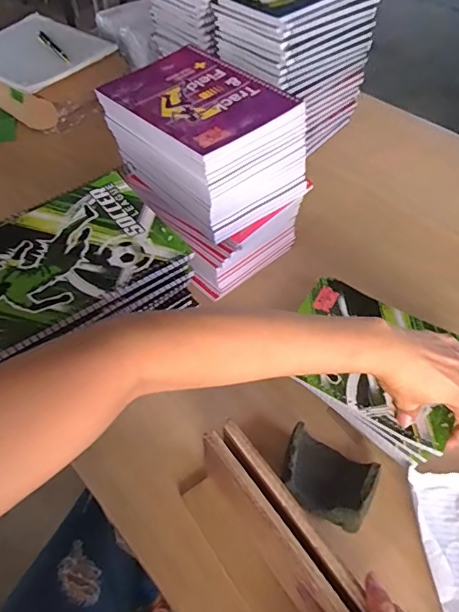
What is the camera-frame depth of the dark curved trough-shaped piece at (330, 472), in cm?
46.9
